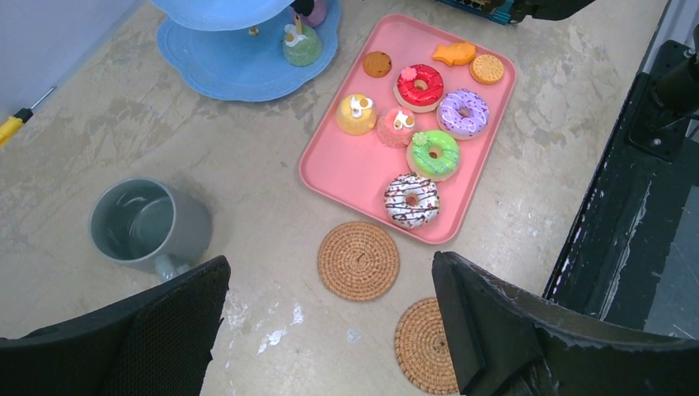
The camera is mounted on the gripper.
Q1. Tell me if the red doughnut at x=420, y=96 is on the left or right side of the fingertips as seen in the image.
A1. Right

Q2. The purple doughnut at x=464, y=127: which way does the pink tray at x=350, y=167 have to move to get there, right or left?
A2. Right

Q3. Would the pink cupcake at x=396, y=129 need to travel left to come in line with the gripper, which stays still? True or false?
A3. True

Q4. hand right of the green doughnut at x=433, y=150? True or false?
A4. False

